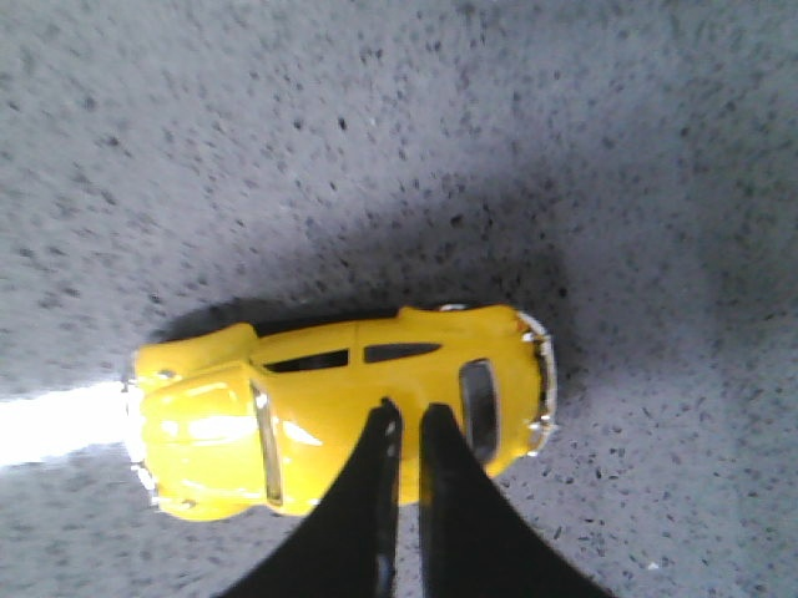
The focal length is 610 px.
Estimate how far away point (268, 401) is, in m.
0.138
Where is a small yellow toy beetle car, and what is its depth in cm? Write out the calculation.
Pixel: (245, 420)
Opposite edges: (130, 433), (555, 389)
Apparent size = √((555 − 130)² + (433 − 389)²) = 427 px
Physical size ≈ 10.4 cm
Depth = focal length × physical size ÷ apparent size = 610 × 10.4 ÷ 427 = 14.9 cm
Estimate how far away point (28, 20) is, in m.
0.156
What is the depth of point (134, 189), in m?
0.164
